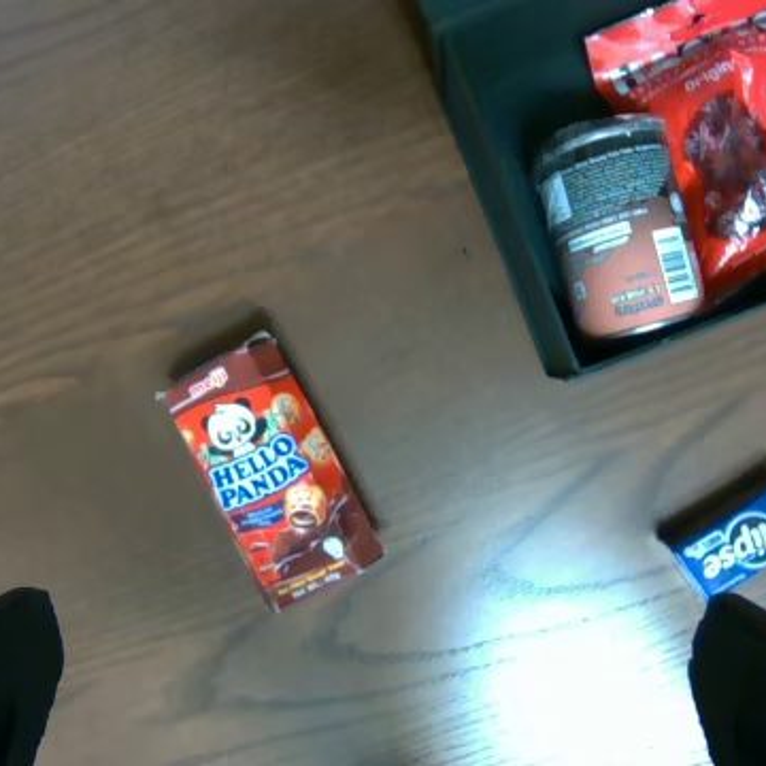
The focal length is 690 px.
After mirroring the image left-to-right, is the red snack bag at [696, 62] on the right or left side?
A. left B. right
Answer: A
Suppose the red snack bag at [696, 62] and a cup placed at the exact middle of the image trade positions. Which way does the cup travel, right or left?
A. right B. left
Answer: A
